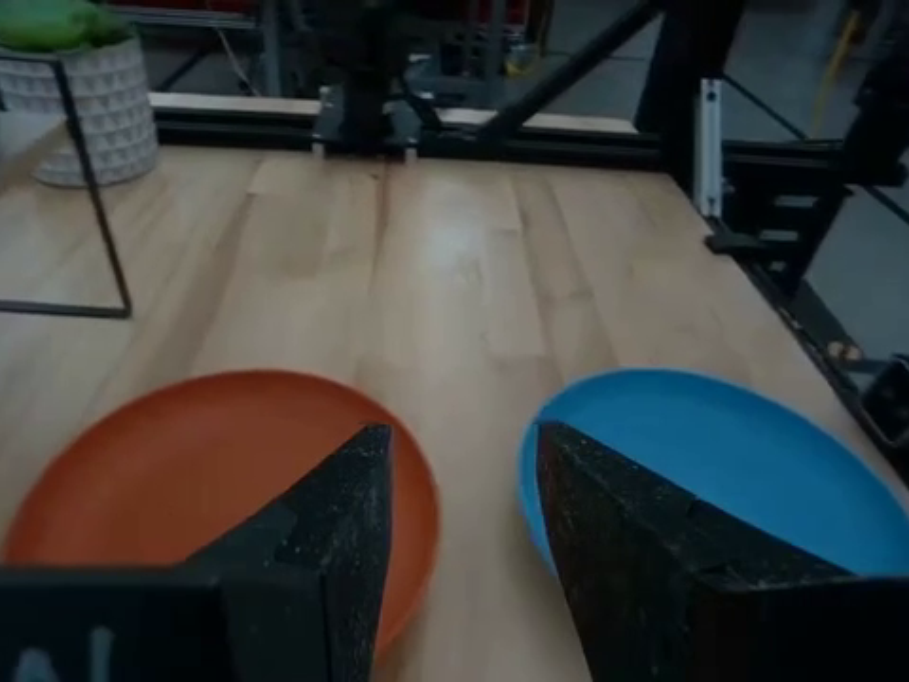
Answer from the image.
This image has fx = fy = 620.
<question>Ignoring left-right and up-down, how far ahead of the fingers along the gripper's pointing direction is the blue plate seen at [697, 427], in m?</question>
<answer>Approximately 0.240 metres</answer>
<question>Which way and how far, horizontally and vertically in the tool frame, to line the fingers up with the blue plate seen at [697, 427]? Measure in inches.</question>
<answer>6.4 inches to the right, 4.7 inches down</answer>
